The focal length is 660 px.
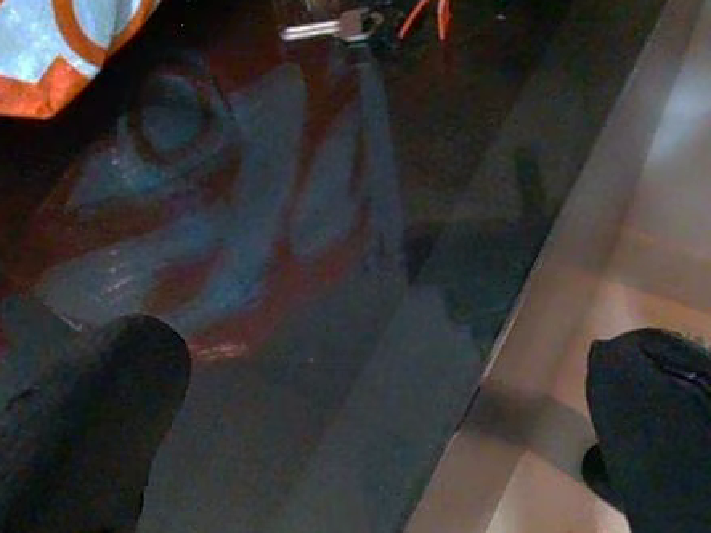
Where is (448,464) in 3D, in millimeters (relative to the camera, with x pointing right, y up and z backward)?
(32, -70, -223)

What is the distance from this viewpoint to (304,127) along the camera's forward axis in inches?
11.06

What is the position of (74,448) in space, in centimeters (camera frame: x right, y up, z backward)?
(-2.9, -1.9, -6.4)

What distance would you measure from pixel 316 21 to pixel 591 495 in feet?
1.99

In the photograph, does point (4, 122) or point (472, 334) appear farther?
point (4, 122)

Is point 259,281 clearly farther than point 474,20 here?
No

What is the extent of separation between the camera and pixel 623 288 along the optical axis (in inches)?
32.42

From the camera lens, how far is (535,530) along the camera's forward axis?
0.69 m

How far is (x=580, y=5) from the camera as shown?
0.934 ft

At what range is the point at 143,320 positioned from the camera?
0.09m

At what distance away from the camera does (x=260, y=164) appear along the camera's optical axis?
0.28 metres

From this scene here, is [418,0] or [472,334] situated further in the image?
[418,0]

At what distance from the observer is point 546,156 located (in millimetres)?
253

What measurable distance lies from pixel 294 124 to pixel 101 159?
91mm

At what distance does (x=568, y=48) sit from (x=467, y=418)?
0.16 metres

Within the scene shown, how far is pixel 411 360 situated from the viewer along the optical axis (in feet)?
0.74

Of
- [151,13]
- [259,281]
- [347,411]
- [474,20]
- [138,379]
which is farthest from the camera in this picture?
[151,13]

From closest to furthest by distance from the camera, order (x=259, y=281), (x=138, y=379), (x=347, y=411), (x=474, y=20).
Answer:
(x=138, y=379) → (x=347, y=411) → (x=259, y=281) → (x=474, y=20)

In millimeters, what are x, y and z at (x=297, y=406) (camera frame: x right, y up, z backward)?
(-20, -50, -224)

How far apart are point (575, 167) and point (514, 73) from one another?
5.2 cm

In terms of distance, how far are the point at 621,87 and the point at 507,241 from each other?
0.08 meters

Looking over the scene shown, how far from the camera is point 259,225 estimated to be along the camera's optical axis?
262mm

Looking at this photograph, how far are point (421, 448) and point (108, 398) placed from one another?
0.509ft
